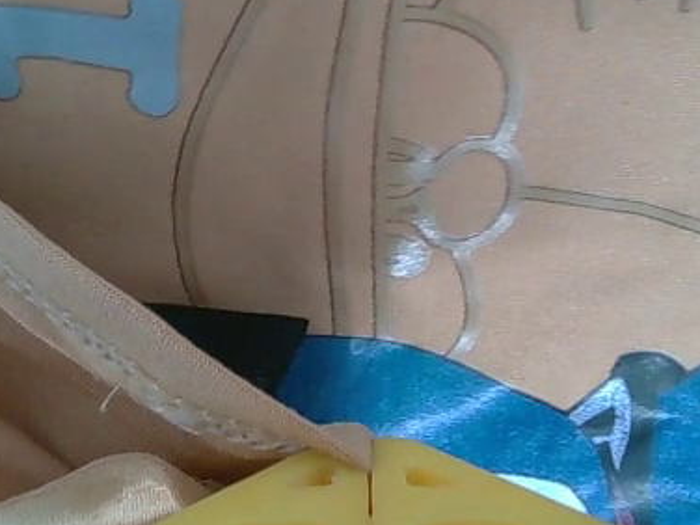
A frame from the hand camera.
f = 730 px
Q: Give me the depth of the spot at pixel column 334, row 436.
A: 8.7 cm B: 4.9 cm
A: A
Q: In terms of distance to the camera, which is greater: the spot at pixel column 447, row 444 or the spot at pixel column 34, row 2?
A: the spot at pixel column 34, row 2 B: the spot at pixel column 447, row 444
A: B
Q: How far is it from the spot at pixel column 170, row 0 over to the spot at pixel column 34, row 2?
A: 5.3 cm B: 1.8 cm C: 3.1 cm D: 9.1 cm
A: B
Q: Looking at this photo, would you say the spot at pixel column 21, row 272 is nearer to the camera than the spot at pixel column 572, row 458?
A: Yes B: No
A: A
